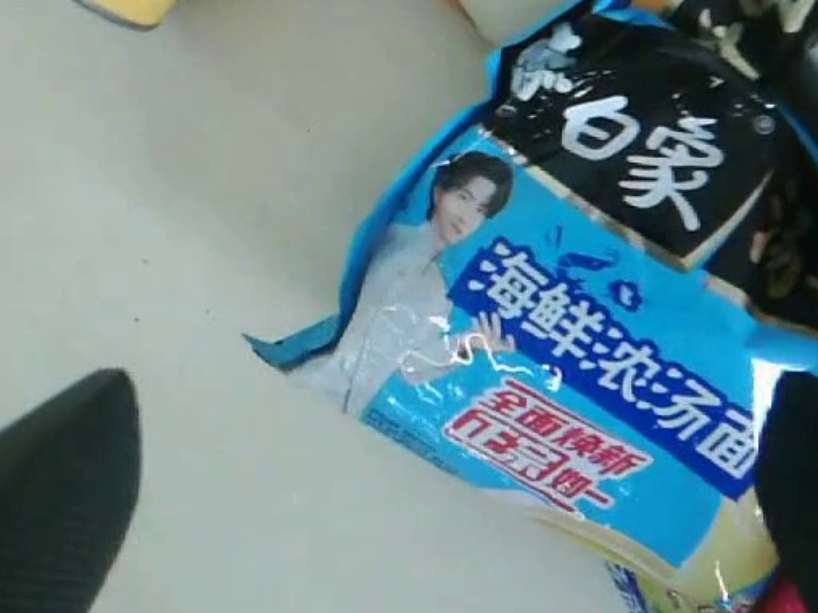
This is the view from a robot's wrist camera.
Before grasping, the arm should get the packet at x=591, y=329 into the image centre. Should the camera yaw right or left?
right

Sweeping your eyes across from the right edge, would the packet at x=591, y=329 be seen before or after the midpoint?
before

